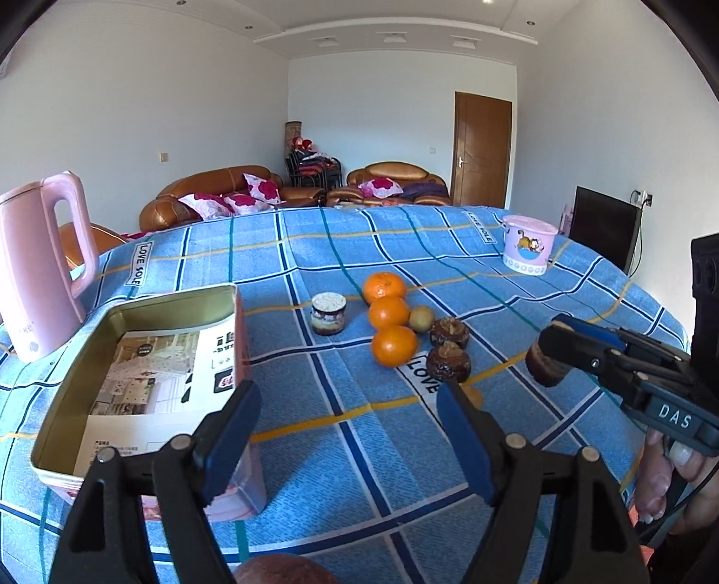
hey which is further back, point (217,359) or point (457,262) point (457,262)
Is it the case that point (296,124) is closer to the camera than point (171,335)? No
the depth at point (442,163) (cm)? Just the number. 381.3
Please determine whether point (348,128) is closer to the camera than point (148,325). No
